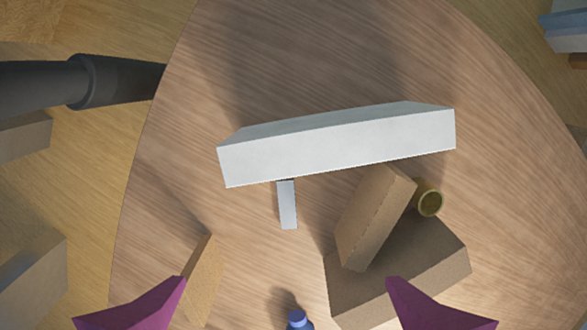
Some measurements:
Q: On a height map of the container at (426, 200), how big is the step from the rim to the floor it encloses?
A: About 46 millimetres.
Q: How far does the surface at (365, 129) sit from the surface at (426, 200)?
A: About 200 millimetres.
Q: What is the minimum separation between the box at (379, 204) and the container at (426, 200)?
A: About 34 millimetres.
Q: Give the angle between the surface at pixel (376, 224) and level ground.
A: About 1°.
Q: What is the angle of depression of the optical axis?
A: About 74°.
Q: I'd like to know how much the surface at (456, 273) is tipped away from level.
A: About 0°.
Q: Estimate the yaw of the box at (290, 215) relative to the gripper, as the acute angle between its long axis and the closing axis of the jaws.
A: About 86°.
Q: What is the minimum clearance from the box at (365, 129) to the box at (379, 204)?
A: About 28 millimetres.
